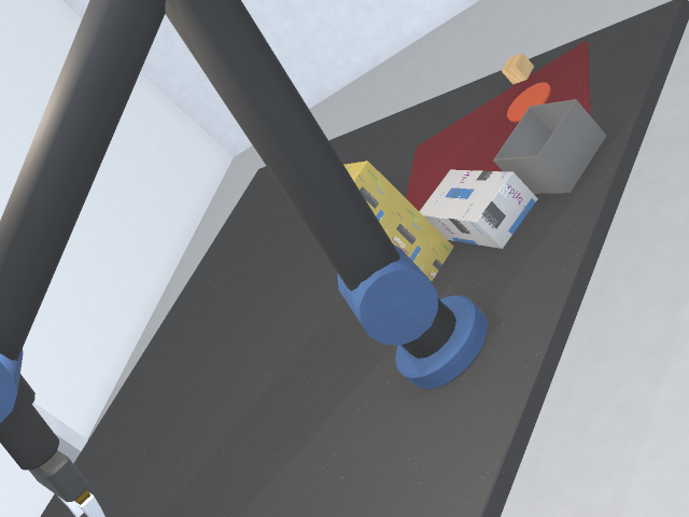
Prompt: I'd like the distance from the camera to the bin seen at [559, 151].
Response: approximately 1.35m

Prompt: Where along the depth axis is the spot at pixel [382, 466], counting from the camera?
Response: approximately 1.25m

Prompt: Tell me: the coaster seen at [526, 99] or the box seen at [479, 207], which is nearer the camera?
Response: the box

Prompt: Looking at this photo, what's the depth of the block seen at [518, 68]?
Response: approximately 1.68m

